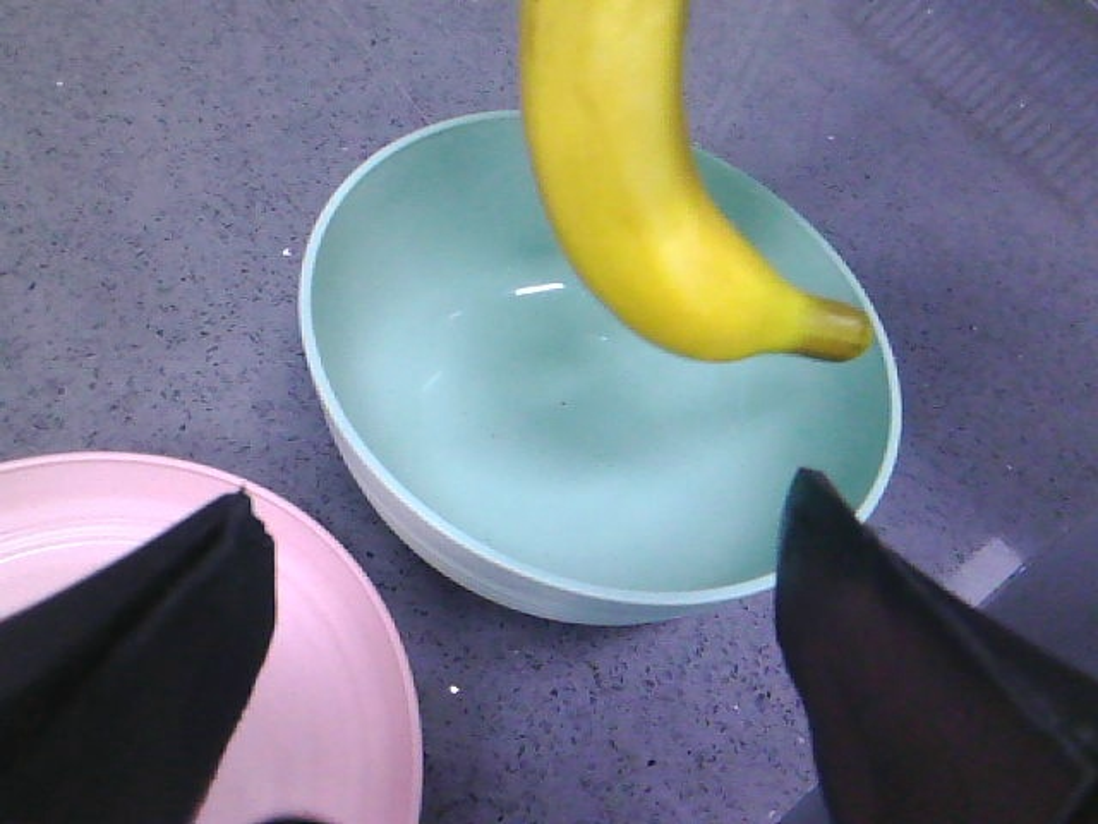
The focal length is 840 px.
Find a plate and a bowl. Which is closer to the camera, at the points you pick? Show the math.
Plate: pixel (326, 745), depth: about 25.5 cm
Bowl: pixel (592, 476), depth: about 32.1 cm
Compare the depths: 25.5 < 32.1
Closer: plate
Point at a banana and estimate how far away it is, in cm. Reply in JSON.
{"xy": [642, 232], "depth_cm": 16.6}
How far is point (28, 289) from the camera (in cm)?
33.1
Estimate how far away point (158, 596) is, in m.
0.08
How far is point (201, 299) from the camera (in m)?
0.35
